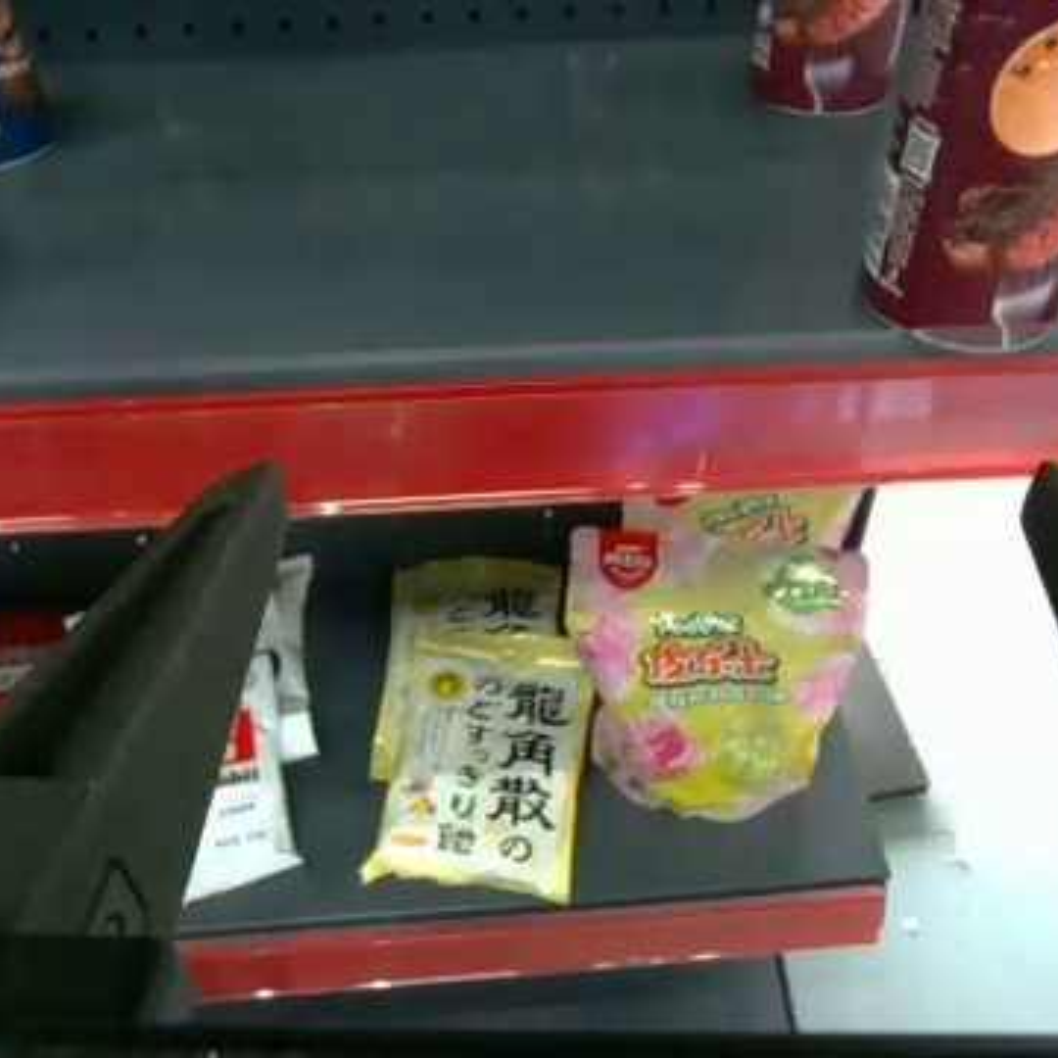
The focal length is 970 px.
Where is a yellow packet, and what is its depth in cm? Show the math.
Pixel: (483, 792)
Edges: (465, 883), (495, 635)
Apparent span = √((495 - 465)² + (883 - 635)²) = 250 px
True span ≈ 18.4 cm
Distance = focal length × true span / apparent span = 970 × 18.4 / 250 = 71.4 cm
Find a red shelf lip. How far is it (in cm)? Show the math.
Pixel: (86, 465)
Edges: (399, 388), (405, 509)
Apparent span = √((405 - 399)² + (509 - 388)²) = 121 px
True span ≈ 3.9 cm
Distance = focal length × true span / apparent span = 970 × 3.9 / 121 = 31.3 cm
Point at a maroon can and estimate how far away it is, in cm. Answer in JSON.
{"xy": [1033, 72], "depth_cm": 25.7}
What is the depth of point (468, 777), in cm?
66.3
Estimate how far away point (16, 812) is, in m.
0.074
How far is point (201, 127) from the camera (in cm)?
44.2
